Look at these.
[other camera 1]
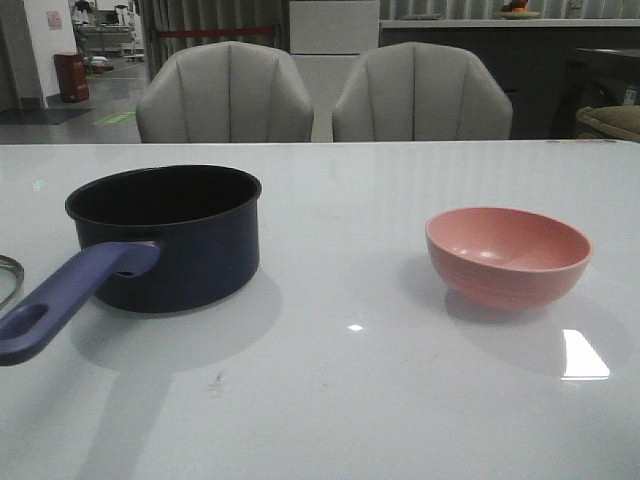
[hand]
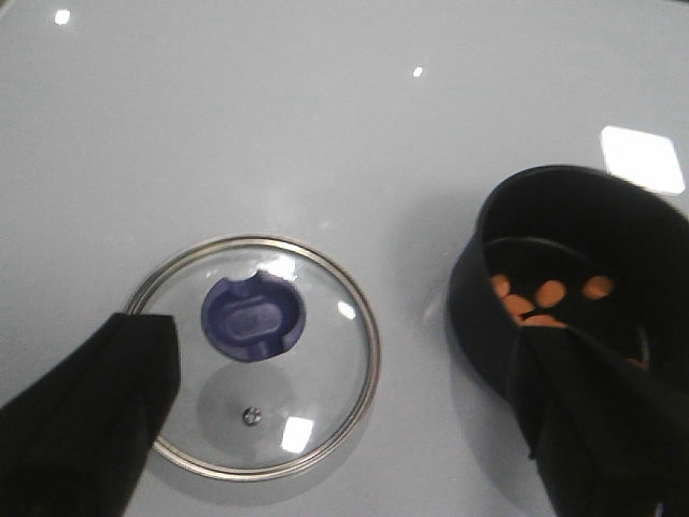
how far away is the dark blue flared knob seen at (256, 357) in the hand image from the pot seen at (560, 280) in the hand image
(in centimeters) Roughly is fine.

26

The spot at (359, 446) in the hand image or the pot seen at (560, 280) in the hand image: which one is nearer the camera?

spot at (359, 446) in the hand image

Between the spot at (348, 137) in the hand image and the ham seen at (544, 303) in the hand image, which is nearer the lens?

ham seen at (544, 303) in the hand image

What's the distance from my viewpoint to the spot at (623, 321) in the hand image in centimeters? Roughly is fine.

40

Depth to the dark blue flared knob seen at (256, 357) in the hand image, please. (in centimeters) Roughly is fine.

30

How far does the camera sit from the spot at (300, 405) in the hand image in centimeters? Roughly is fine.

34

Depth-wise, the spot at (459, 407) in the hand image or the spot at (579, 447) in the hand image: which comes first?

spot at (579, 447) in the hand image

